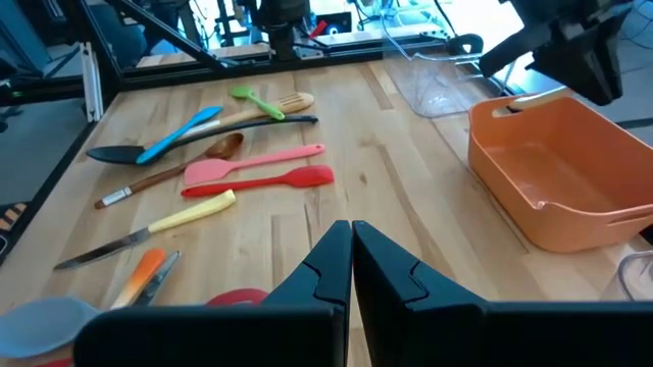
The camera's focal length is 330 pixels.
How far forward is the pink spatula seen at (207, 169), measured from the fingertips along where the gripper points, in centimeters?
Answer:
Close to 36.0 cm.
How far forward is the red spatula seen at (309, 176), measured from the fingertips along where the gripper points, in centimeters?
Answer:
Close to 33.6 cm.
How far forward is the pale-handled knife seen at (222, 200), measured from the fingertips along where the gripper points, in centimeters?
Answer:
Close to 29.5 cm.
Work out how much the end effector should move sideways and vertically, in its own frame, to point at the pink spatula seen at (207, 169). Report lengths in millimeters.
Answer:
The in-plane displacement from the gripper axis to the pink spatula seen at (207, 169) amounts to 181 mm to the left and 97 mm down.
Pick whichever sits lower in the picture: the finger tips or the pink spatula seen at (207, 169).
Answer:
The finger tips are lower in the picture.
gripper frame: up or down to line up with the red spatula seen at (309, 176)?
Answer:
In the gripper's own frame, pointing straight at the red spatula seen at (309, 176) requires the gripper to move down.
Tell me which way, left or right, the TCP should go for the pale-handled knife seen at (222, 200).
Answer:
left
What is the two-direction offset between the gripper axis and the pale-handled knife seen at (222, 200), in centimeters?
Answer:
The gripper should go 14.2 cm to the left and 11.6 cm down.
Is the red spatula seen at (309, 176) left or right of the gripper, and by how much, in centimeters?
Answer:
I'd say 3.2 cm to the left.
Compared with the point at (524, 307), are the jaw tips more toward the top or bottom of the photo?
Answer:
The jaw tips are nearer the top of the photo than the point at (524, 307).
